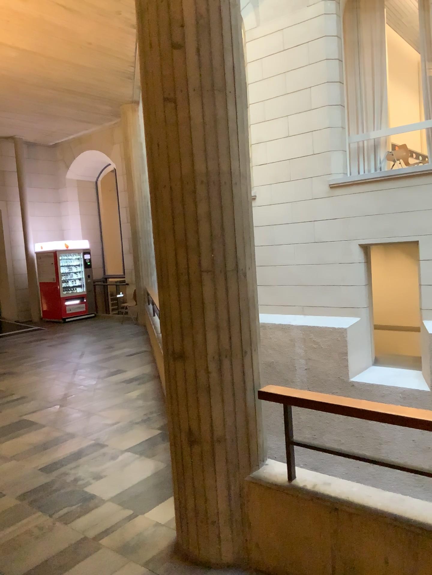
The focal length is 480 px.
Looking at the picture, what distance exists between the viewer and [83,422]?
15.1 ft

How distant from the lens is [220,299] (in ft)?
7.73

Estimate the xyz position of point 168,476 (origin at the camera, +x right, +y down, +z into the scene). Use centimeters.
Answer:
(-32, 135, 332)

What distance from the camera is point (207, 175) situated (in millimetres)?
2307

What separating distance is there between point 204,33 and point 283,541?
2.48 m

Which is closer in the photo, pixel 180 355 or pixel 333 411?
pixel 333 411

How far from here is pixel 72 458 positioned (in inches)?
152

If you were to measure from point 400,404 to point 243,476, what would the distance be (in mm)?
891

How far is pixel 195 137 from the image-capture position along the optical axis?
229 cm

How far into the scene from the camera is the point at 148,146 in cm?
242

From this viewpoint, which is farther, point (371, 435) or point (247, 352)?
point (247, 352)

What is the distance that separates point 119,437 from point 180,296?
2.32m

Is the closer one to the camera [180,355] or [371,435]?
[371,435]

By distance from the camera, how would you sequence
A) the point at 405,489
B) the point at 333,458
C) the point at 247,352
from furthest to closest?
the point at 247,352 → the point at 333,458 → the point at 405,489

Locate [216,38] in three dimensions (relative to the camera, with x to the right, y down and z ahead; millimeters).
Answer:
(5, -1162, 2285)

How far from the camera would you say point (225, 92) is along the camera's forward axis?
2.31 meters

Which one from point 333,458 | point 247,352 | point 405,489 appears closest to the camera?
point 405,489

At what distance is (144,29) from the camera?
2.34 meters

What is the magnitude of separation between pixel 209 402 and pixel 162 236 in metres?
0.87

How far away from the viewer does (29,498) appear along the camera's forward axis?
3266mm

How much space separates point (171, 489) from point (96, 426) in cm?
204

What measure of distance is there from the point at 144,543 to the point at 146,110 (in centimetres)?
234

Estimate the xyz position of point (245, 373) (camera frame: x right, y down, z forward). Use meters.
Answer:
(0.16, 0.47, 2.46)
